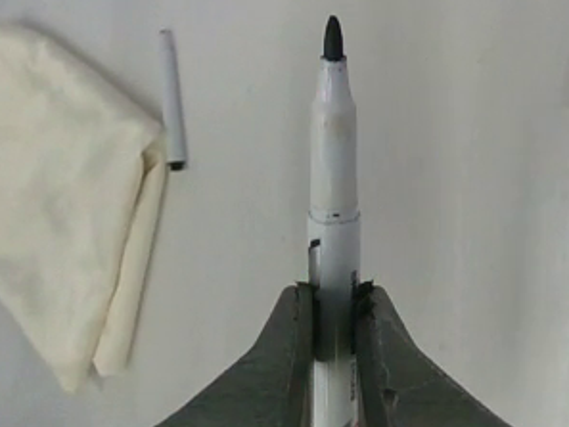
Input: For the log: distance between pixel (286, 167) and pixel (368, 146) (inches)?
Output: It's about 2.1 in.
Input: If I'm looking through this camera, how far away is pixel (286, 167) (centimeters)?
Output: Somewhere near 38.4 cm.
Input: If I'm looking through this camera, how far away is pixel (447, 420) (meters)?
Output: Maybe 0.081 m.
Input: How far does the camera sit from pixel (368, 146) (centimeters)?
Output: 34.6 cm.
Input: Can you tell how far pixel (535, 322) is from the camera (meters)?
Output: That's 0.289 m.
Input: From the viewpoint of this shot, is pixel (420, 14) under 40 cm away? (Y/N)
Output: Y.
